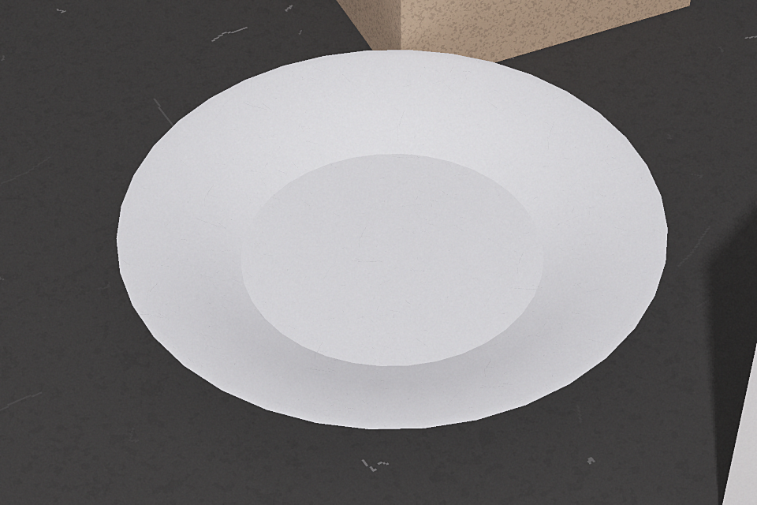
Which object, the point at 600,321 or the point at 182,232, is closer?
the point at 600,321

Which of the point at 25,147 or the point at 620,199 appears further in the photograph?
the point at 25,147

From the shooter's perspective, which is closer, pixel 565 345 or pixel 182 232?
pixel 565 345

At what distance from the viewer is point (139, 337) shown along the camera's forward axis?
498mm

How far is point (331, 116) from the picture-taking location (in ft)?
1.815

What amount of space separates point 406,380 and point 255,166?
0.105 meters

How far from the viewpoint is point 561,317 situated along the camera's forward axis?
0.487 metres

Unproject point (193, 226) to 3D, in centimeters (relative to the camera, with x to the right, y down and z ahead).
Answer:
(-5.8, -0.8, 51.6)

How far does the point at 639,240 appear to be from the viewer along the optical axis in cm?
50.0

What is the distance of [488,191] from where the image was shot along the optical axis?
0.536 meters

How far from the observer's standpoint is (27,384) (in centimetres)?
48.5

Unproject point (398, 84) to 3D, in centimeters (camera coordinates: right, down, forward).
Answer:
(0.7, -5.7, 55.9)

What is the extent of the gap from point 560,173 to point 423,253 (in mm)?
53

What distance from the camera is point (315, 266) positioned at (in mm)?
513

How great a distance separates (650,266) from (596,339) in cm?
3.3

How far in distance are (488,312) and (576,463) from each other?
2.31 inches

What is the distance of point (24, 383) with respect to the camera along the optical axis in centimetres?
48.6

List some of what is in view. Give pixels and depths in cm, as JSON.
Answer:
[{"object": "plate", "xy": [392, 239], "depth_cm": 52.1}]
